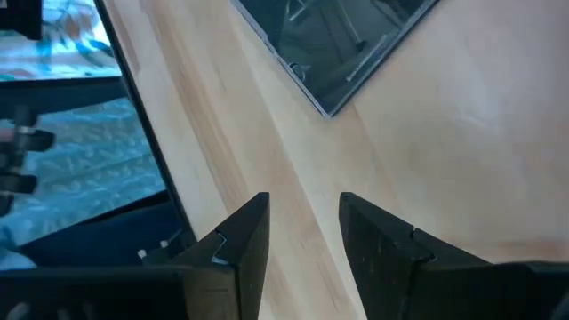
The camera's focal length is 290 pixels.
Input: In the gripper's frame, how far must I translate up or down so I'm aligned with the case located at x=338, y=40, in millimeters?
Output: up by 60
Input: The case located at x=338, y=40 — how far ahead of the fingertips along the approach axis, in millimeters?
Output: 31
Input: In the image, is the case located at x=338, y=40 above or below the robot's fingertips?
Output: above
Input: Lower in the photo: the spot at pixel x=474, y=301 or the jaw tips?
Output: the spot at pixel x=474, y=301
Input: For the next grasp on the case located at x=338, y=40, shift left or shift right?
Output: right
